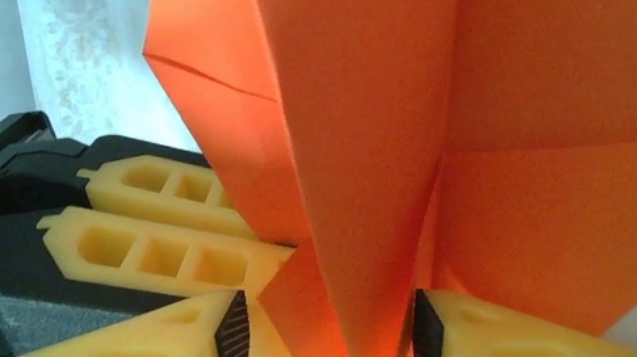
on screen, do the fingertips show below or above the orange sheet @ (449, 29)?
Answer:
below
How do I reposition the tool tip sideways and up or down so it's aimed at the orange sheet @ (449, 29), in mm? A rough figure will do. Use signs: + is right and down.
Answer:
(21, -47)
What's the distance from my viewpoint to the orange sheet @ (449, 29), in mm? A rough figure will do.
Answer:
91
